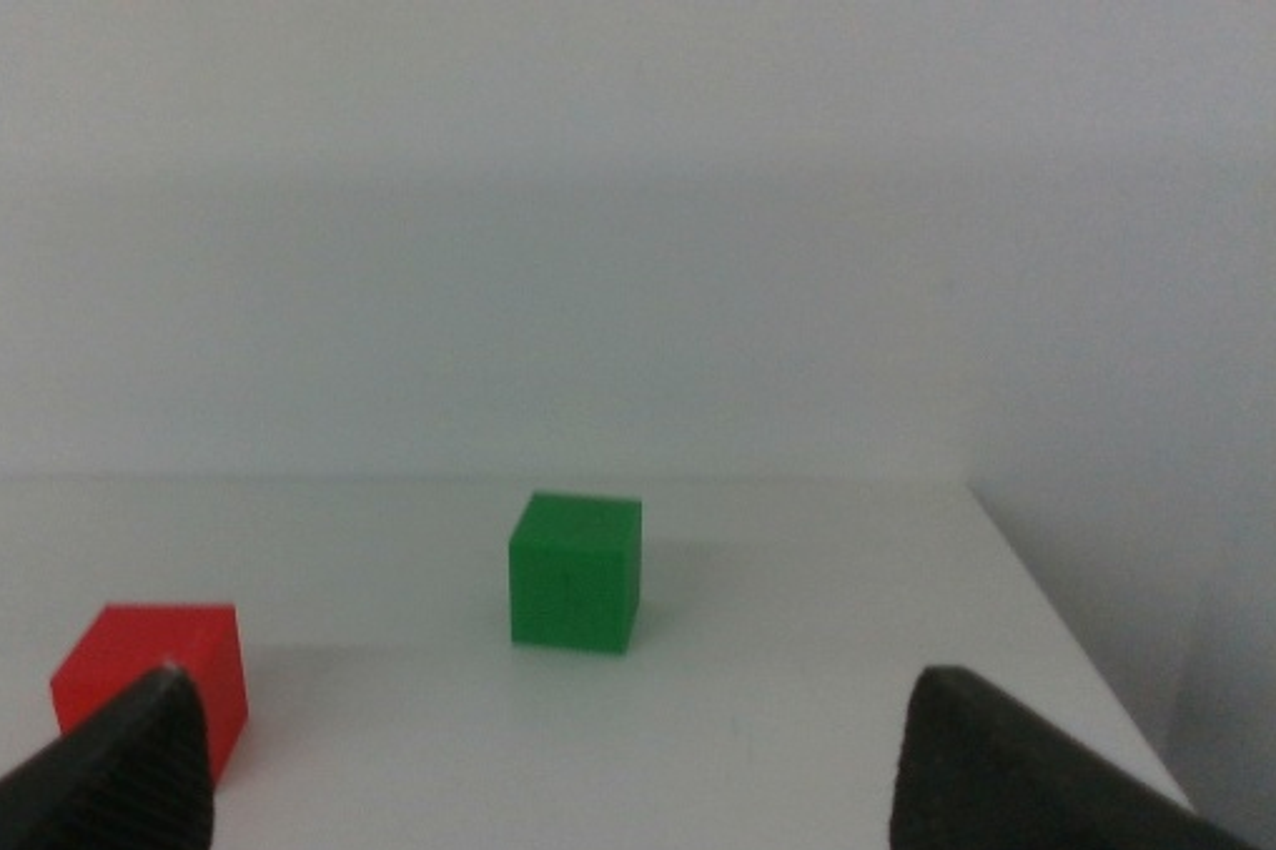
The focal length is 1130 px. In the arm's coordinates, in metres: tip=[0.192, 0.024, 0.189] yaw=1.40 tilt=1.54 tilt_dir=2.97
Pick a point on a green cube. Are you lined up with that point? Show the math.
Green cube: at (577, 570)
Going straight down, the gripper lands: below the picture
Offset right in the picture ≈ 0.028 m
Offset up in the picture ≈ 0.325 m
Picture right, in the arm's axes = (cos(yaw), sin(yaw)) = (cos(1.40), sin(1.40)) = (0.170, 0.985)
Picture up, in the arm's axes = (-sin(yaw), cos(yaw)) = (-0.985, 0.170)
Move = offset right · picture right + offset up · picture up = 0.028 · (0.170, 0.985) + 0.325 · (-0.985, 0.170) = (-0.315, 0.083) m
New position = tip + move = (0.192, 0.024) + (-0.315, 0.083) = (-0.123, 0.107) m
Length of the move = √((-0.315)² + 0.083²) = 0.326 m
Lined up (within 0.02 m)? 0.326 ≥ 0.02, so no
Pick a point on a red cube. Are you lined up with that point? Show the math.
Red cube: at (164, 635)
Going straight down, the gripper lands: below the picture
Offset right in the picture ≈ -0.127 m
Offset up in the picture ≈ 0.260 m
Picture right, in the arm's axes = (cos(yaw), sin(yaw)) = (cos(1.40), sin(1.40)) = (0.170, 0.985)
Picture up, in the arm's axes = (-sin(yaw), cos(yaw)) = (-0.985, 0.170)
Move = offset right · picture right + offset up · picture up = -0.127 · (0.170, 0.985) + 0.260 · (-0.985, 0.170) = (-0.278, -0.081) m
New position = tip + move = (0.192, 0.024) + (-0.278, -0.081) = (-0.086, -0.057) m
Length of the move = √((-0.278)² + (-0.081)²) = 0.290 m
Lined up (within 0.02 m)? 0.290 ≥ 0.02, so no
